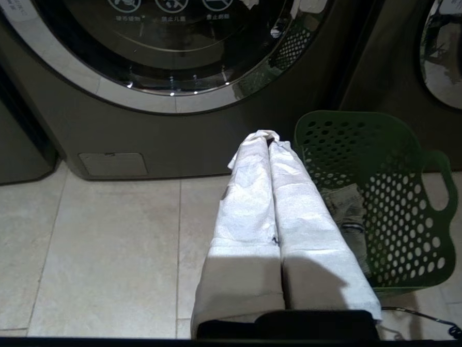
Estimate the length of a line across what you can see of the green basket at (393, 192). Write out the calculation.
True size ≈ 38.0 cm
Opposite edges: (348, 111), (443, 281)
Size in pixels = √((443 - 348)² + (281 - 111)²) = 195 px
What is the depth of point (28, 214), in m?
0.884
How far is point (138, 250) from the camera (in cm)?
85.2
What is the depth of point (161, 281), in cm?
81.2
